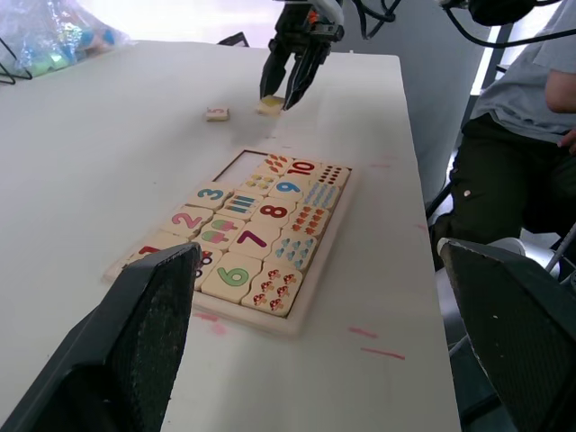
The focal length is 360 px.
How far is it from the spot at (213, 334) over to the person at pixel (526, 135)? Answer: roughly 1065 millimeters
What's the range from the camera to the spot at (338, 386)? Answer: 170 millimeters, roughly.
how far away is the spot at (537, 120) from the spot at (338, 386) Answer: Somewhere around 1064 millimeters.
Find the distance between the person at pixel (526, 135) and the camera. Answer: It's about 954 millimeters away.
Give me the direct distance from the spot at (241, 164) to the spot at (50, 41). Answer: About 497 millimeters, straight-line.
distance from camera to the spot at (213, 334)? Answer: I'd estimate 191 millimeters.
